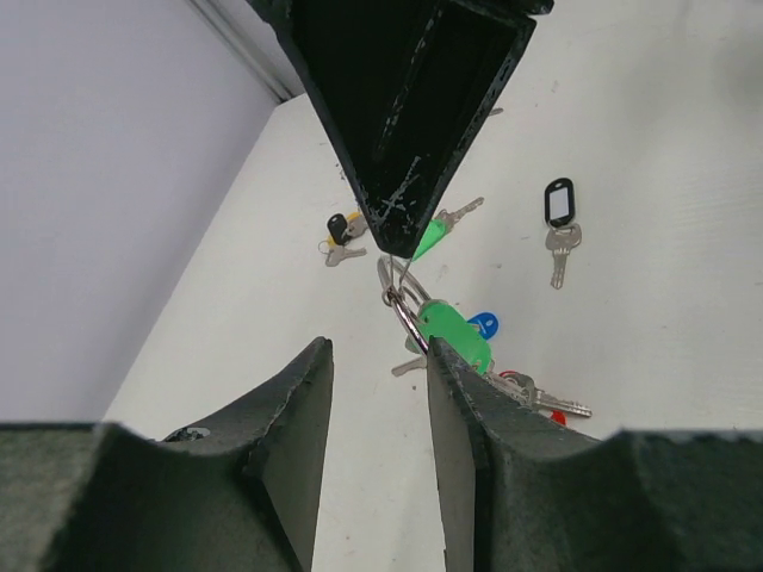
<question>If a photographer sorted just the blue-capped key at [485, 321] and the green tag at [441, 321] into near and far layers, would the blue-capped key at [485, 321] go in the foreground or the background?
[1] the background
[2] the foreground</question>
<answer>1</answer>
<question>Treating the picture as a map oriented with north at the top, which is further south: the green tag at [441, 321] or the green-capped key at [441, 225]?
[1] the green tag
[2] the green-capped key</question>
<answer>1</answer>
